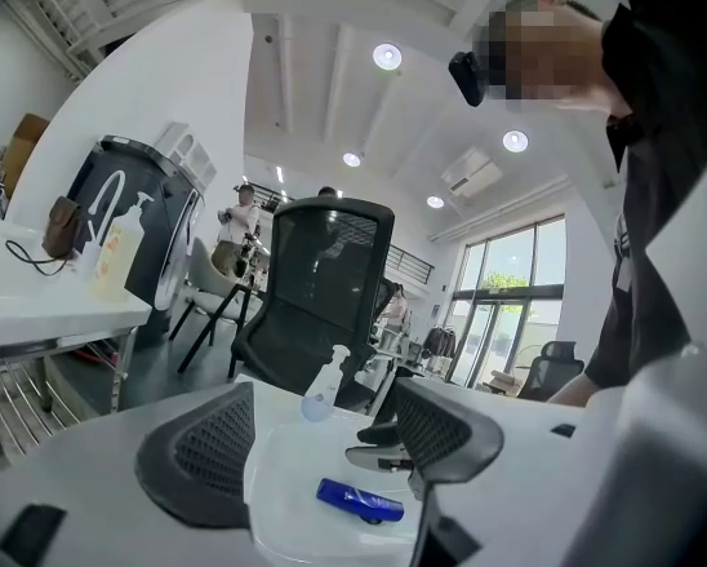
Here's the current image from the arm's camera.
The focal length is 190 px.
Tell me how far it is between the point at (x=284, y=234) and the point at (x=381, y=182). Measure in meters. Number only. 6.853
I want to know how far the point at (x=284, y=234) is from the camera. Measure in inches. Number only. 24.9
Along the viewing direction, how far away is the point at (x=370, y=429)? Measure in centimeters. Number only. 30.4
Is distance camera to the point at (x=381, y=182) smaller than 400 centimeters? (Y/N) N.
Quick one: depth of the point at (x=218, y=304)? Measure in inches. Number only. 38.1
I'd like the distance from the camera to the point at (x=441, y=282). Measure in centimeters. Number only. 652.1
